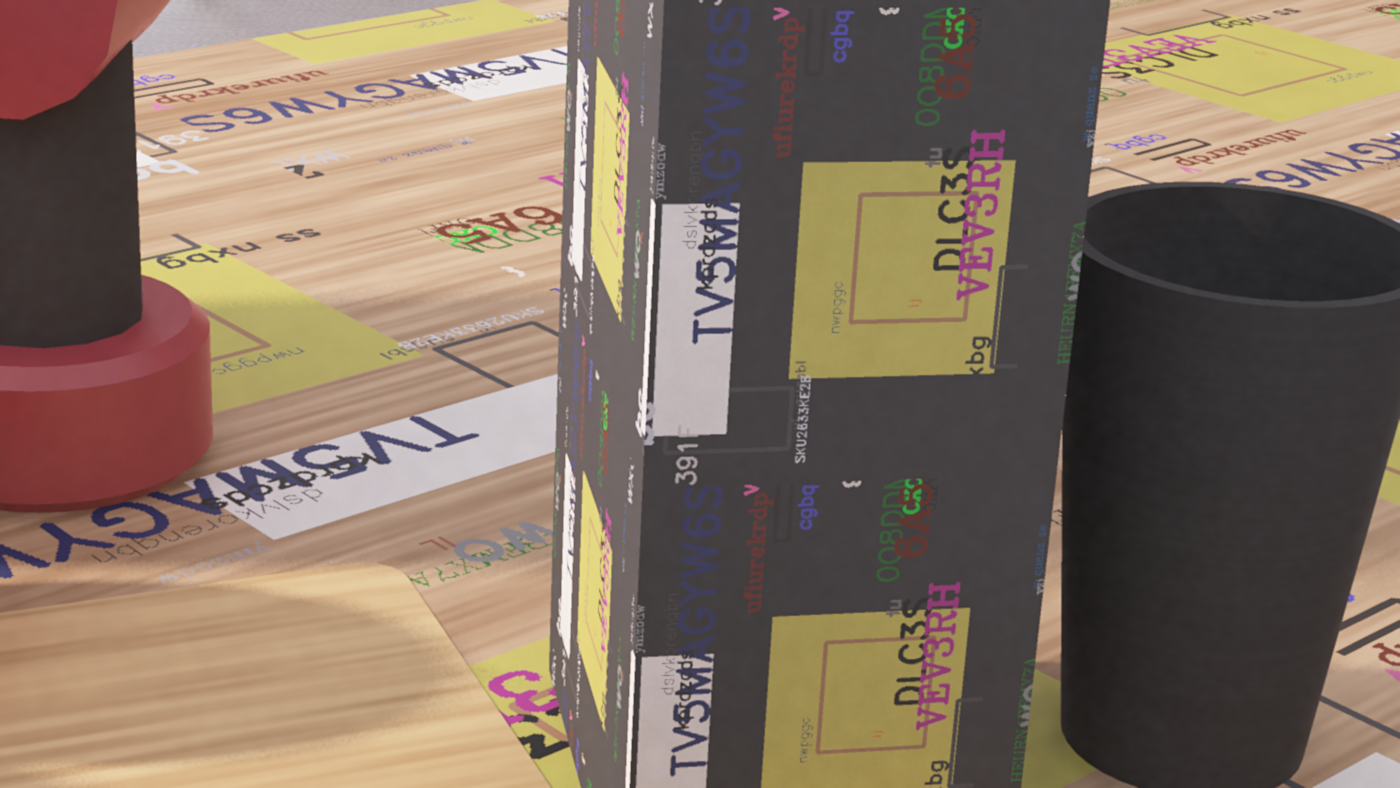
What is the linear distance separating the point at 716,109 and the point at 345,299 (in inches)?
13.37

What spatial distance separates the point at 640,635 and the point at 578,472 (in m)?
0.064

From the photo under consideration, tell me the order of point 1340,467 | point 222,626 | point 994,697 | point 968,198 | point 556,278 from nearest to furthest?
point 968,198 → point 994,697 → point 1340,467 → point 222,626 → point 556,278

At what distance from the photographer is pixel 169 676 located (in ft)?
1.653

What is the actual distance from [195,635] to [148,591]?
2.3 centimetres

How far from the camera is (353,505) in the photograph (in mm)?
580

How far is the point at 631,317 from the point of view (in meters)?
0.401

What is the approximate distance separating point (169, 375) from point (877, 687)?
0.714 ft

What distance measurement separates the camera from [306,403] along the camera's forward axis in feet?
2.072

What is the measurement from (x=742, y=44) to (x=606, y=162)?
0.057 metres

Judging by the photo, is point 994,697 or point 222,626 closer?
point 994,697

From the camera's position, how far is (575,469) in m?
0.467

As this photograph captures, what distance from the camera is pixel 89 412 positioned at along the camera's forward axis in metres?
0.558

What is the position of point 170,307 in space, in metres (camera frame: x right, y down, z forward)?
(-0.122, -0.020, 0.591)

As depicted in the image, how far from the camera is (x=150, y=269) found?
2.336 ft

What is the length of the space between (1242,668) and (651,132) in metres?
0.164

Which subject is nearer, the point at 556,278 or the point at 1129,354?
the point at 1129,354

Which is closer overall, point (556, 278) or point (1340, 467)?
point (1340, 467)

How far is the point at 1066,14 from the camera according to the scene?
378 mm

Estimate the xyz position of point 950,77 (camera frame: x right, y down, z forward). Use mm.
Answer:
(37, -47, 379)

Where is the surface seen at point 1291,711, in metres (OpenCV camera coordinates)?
(0.110, 0.059, 0.477)

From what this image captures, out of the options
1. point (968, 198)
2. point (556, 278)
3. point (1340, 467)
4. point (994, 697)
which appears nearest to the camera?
point (968, 198)

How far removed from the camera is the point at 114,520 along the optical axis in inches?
22.32
